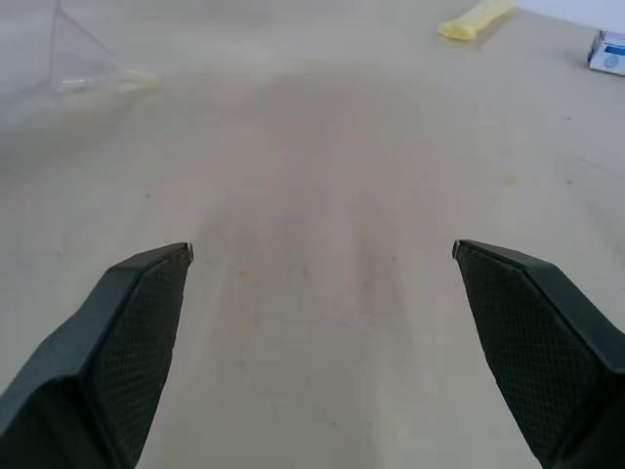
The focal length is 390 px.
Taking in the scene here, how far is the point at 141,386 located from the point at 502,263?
0.246 feet

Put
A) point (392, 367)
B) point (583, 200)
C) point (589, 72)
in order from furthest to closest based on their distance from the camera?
1. point (589, 72)
2. point (583, 200)
3. point (392, 367)

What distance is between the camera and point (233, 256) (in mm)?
193

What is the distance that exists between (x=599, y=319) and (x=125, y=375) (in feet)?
0.26

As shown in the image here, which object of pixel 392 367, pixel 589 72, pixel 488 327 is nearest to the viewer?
pixel 488 327

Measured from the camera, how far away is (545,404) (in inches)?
2.63

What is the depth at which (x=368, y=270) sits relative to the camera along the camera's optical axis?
0.19 meters

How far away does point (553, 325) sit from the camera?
0.214 ft

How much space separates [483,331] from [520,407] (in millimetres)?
18

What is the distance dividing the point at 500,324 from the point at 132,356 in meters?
0.07

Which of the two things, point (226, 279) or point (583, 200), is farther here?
point (583, 200)

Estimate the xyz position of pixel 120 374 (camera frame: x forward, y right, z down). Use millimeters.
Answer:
(63, -31, 23)

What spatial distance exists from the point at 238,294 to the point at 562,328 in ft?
0.44

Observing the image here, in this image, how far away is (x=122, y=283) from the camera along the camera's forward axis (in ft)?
0.23

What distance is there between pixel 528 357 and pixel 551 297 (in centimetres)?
1.2

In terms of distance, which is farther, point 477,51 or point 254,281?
point 477,51

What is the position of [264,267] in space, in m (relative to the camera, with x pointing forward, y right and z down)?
(0.189, -0.021, 0.016)

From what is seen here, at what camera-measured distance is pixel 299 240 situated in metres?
0.20

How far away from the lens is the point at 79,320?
0.205 feet

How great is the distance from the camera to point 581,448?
61mm

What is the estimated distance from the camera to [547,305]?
0.07m

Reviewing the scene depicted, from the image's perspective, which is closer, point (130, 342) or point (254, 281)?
point (130, 342)

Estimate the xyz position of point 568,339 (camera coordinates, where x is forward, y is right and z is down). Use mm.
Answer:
(62, 43, 17)
